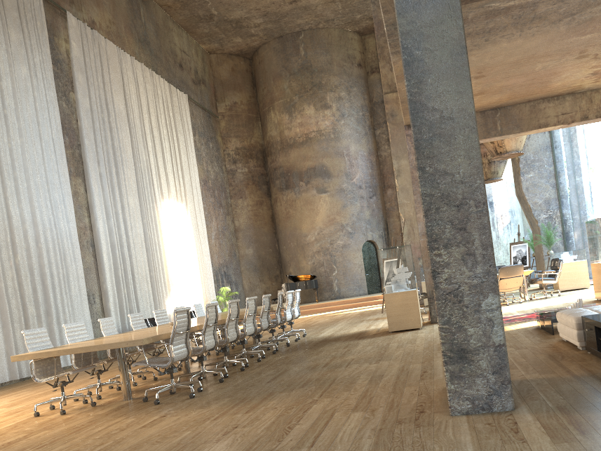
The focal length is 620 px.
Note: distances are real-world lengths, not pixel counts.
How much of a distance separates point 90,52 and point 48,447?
13.9 metres

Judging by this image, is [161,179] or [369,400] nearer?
[369,400]

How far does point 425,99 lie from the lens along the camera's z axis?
4.45 metres

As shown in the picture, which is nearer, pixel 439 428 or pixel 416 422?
pixel 439 428

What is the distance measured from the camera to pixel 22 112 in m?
13.5

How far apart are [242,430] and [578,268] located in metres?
13.0

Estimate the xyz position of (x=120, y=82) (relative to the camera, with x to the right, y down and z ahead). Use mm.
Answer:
(-5144, -4050, 18434)

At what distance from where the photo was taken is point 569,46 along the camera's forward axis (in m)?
8.93

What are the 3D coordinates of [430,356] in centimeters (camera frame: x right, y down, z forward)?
(159, 159, 736)

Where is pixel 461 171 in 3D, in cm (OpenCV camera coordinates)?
(112, -37, 436)

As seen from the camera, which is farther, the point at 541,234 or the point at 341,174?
the point at 341,174

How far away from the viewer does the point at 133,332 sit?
886 cm

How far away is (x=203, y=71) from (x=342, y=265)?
9877 millimetres

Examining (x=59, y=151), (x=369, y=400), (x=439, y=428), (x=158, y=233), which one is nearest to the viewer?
(x=439, y=428)

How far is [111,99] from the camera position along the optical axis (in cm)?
1766

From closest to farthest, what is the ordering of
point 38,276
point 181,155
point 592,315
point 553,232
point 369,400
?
1. point 369,400
2. point 592,315
3. point 38,276
4. point 553,232
5. point 181,155

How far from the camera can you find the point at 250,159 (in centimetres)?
2791

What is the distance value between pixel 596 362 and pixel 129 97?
16.1 metres

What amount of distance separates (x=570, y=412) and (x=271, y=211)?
2465 centimetres

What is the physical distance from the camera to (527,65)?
31.2 feet

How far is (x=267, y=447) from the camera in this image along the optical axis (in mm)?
4094

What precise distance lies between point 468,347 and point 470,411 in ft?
1.50

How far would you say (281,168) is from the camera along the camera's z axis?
27085 mm
